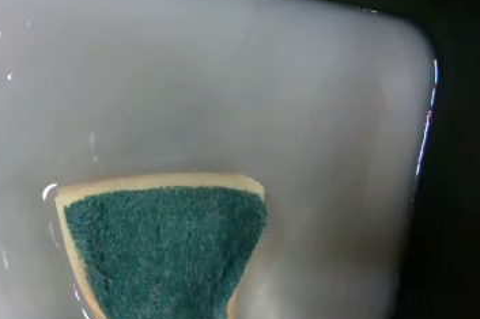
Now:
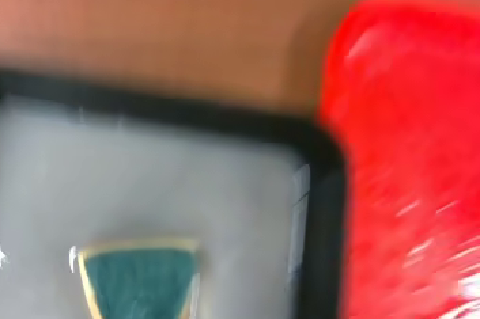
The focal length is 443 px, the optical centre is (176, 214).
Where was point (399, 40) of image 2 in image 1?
out of view
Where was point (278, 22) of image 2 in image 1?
out of view
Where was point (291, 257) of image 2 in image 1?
[400, 203]
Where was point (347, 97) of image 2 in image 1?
out of view
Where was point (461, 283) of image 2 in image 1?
out of view
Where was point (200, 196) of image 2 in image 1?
[264, 96]
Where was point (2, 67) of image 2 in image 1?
out of view
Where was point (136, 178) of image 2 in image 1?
[158, 60]
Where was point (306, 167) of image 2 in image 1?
[442, 55]
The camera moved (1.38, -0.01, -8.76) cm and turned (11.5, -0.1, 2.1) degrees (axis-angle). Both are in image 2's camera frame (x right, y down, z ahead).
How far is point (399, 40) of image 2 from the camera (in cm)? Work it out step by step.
In image 1: out of view, so can't triangulate
Depth by eye ≈ 25.1 cm
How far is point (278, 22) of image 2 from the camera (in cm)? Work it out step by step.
In image 1: out of view, so can't triangulate
Depth by eye ≈ 24.5 cm
